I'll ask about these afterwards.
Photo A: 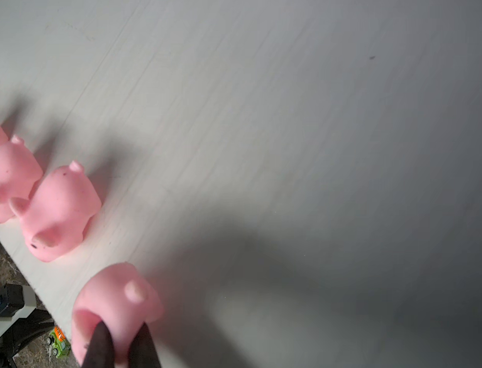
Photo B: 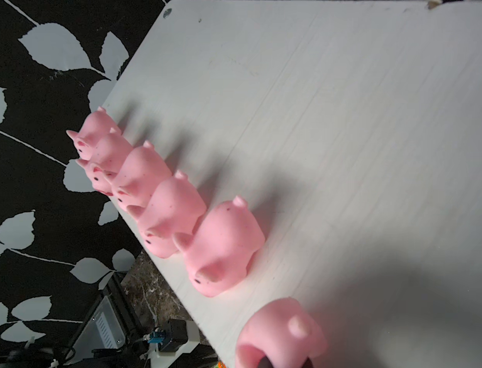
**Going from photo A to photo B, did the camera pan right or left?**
left

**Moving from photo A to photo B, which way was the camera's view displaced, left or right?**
left

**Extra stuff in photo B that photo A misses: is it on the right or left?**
left

